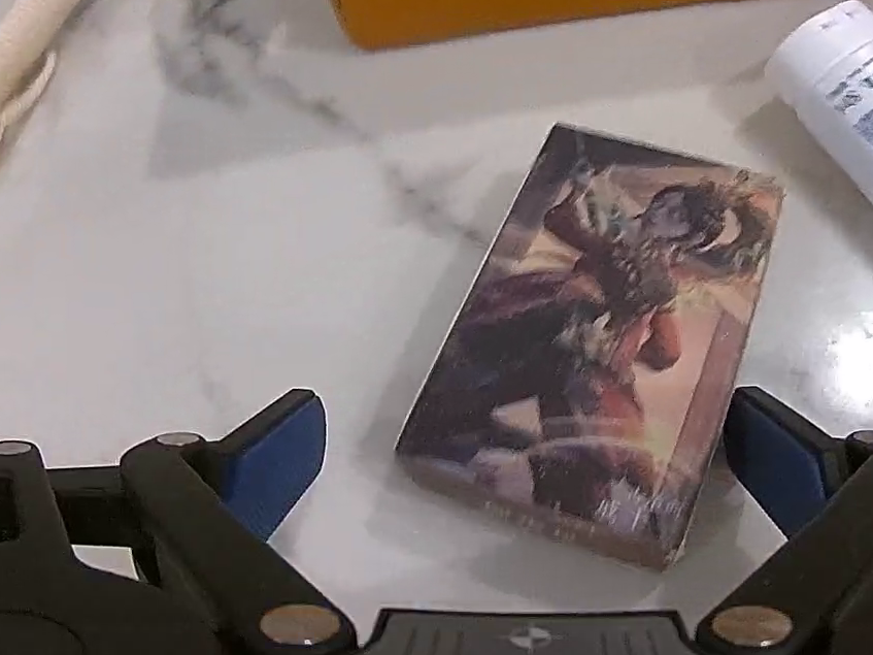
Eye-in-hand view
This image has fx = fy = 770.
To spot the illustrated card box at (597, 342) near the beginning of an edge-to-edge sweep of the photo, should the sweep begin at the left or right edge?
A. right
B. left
A. right
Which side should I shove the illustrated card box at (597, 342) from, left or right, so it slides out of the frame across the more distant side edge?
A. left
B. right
B. right
